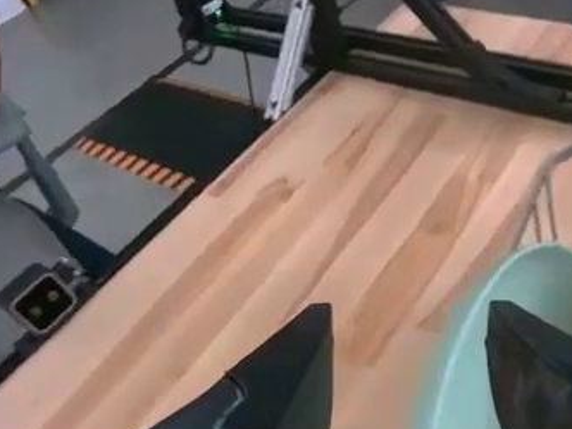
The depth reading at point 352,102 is 66.8 cm.
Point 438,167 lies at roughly 55.4 cm from the camera.
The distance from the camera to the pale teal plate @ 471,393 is 19.7 cm.
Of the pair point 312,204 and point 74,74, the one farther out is point 74,74.
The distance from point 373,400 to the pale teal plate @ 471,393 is 21.5 cm.
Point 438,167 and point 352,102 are 16.0 cm apart.
